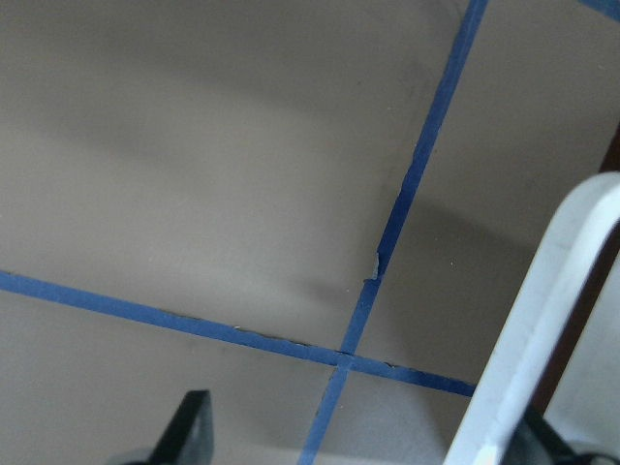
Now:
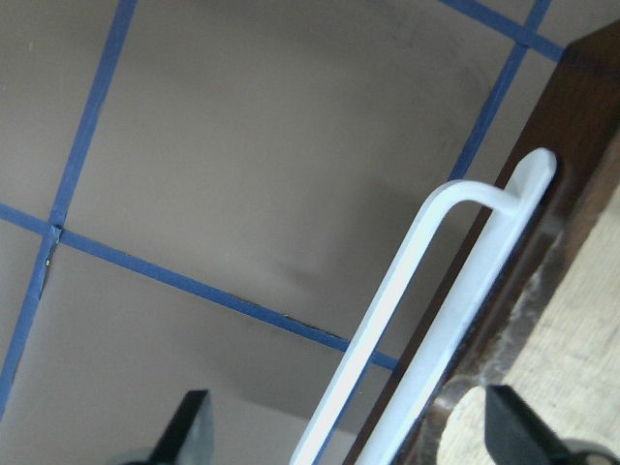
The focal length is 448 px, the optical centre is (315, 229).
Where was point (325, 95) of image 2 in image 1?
[254, 37]
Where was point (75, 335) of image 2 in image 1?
out of view
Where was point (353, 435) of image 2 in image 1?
[336, 458]
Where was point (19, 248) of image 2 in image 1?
out of view
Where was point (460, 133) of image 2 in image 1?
[430, 75]
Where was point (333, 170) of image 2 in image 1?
[277, 136]
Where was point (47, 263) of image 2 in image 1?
out of view
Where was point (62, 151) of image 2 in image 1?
out of view
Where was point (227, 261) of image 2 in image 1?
[151, 267]
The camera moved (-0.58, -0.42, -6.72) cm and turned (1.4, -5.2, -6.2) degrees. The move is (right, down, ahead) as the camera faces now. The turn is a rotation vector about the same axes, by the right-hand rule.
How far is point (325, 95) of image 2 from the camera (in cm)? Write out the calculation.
Same point in image 1: (254, 37)
Lens distortion: small
Without the rotation = (254, 37) rotated by (-1.4, 5.2, 6.2) degrees = (315, 48)
Shift in y = 48 − 95 = -47 px
Pixels from centre = 48 − 229 = -181 px
Depth = (focal length × move down − pixels from centre × move ahead) / shift = (448 × (-0.42) − (-181) × (-6.72)) / (-47) = (-188.16 − 1216.32) / (-47) = -1404.48 / (-47) = 29.9 cm
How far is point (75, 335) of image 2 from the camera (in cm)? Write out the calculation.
Same point in image 1: out of view, so can't triangulate
Depth by eye ≈ 32.2 cm
